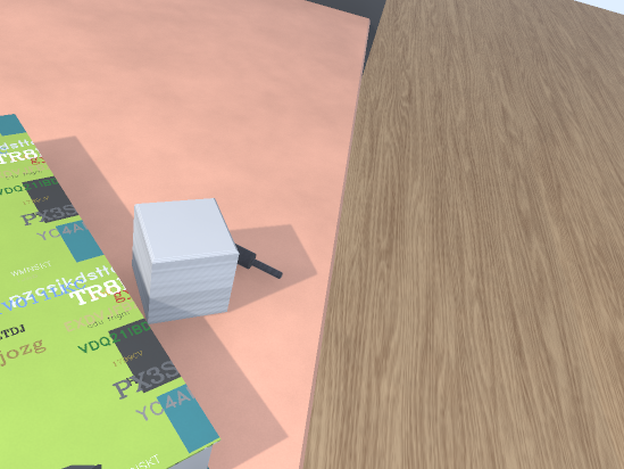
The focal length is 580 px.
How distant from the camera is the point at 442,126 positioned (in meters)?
2.34

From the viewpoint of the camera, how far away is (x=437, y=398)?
52.28 inches

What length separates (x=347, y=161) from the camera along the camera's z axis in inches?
16.47

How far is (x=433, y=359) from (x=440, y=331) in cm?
9.7

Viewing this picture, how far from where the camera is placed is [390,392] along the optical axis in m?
1.31

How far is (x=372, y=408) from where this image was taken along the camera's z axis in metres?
1.27

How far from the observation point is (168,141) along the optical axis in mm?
385

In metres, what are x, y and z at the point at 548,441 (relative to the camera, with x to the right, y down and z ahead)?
(0.532, 0.464, 1.314)

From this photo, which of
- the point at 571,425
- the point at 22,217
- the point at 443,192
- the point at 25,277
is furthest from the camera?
the point at 443,192

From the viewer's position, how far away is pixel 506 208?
199.6 cm

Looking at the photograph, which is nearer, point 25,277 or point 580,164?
point 25,277

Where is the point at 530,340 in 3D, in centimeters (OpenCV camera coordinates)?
(57.4, 28.0, 154.2)

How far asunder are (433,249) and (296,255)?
1.45m

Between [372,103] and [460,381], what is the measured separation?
4.296 feet

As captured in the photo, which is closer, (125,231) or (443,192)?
(125,231)

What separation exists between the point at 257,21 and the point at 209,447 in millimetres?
455

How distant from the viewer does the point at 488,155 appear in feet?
7.38
